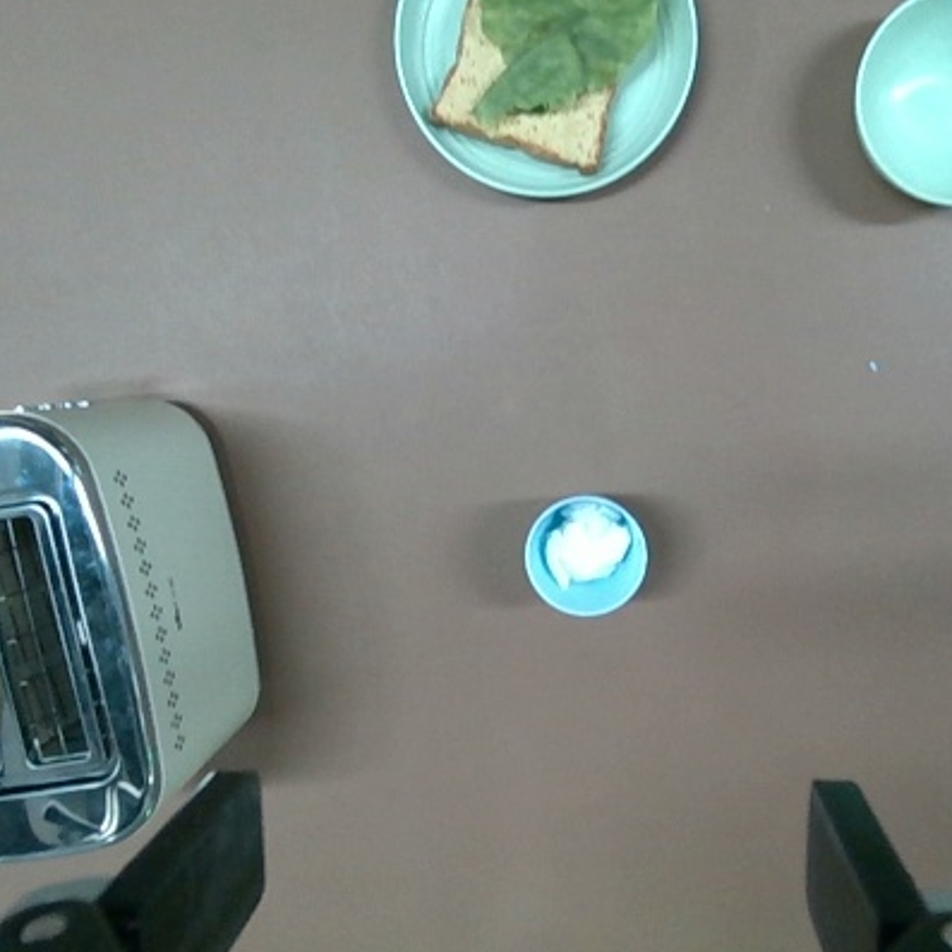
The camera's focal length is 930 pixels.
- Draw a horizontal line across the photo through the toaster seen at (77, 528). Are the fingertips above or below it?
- In the photo, the fingertips are below the toaster seen at (77, 528).
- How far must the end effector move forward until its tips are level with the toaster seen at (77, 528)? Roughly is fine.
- Around 33 centimetres forward.
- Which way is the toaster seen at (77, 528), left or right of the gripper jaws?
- Left, that's it.
